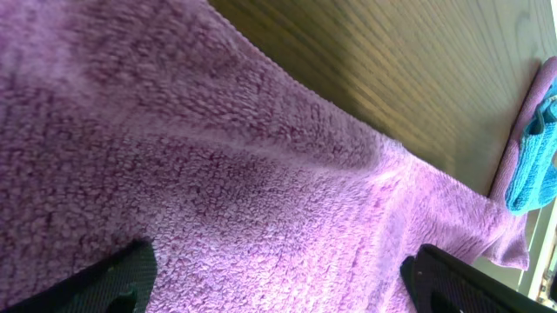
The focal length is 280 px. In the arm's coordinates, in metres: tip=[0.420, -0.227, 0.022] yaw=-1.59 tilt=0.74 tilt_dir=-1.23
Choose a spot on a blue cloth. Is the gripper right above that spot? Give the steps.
Blue cloth: at (533, 187)
Spot straight below the gripper: (233, 227)
Offset right in the picture ≈ 0.444 m
Offset up in the picture ≈ -0.063 m, ignoring height (the point only appears above the landing spot because of the viewpoint)
Picture right, in the arm's axes = (cos(yaw), sin(yaw)) = (cos(-1.59), sin(-1.59)) = (-0.019, -1.000)
Picture up, in the arm's axes = (-sin(yaw), cos(yaw)) = (1.000, -0.019)
Move = offset right × picture right + offset up × picture up = 0.444 × (-0.019, -1.000) + (-0.063) × (1.000, -0.019) = (-0.071, -0.443) m
New position = tip + move = (0.420, -0.227) + (-0.071, -0.443) = (0.349, -0.670) m
Length of the move = √((-0.071)² + (-0.443)²) = 0.449 m
Lined up (within 0.02 m)? 0.449 ≥ 0.02, so no
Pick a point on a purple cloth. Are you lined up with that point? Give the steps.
Purple cloth: at (172, 147)
Spot straight below the gripper: (233, 227)
Offset right in the picture ≈ -0.022 m
Offset up in the picture ≈ 0.036 m
Picture right, in the arm's axes = (cos(yaw), sin(yaw)) = (cos(-1.59), sin(-1.59)) = (-0.019, -1.000)
Picture up, in the arm's axes = (-sin(yaw), cos(yaw)) = (1.000, -0.019)
Move = offset right × picture right + offset up × picture up = -0.022 × (-0.019, -1.000) + 0.036 × (1.000, -0.019) = (0.036, 0.021) m
New position = tip + move = (0.420, -0.227) + (0.036, 0.021) = (0.456, -0.206) m
Length of the move = √(0.036² + 0.021²) = 0.042 m
Lined up (within 0.02 m)? 0.042 ≥ 0.02, so no
